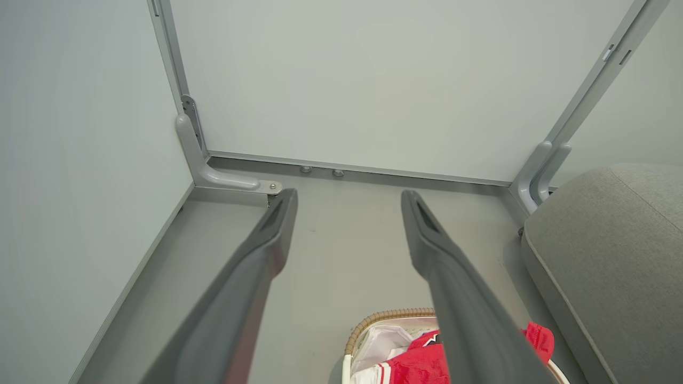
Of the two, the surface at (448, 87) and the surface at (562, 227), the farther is the surface at (448, 87).
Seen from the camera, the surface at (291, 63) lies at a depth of 24.9 inches.
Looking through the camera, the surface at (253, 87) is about 26.2 inches away.
